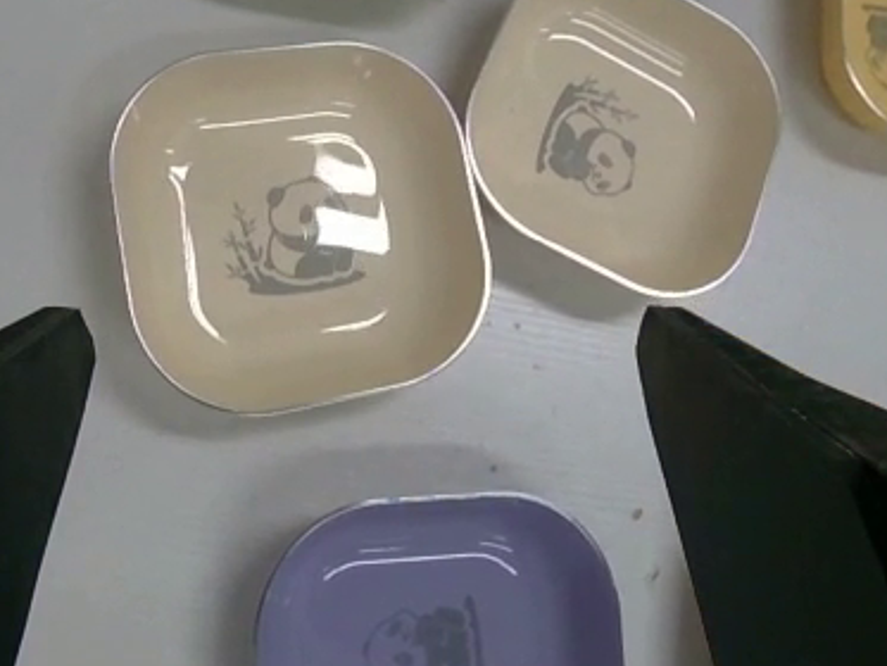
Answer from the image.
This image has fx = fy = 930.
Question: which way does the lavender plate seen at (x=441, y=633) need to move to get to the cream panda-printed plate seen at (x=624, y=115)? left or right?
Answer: Right

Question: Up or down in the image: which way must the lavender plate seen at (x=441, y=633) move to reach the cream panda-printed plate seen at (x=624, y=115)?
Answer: Up

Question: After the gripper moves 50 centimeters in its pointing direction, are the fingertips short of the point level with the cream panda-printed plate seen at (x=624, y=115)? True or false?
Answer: False

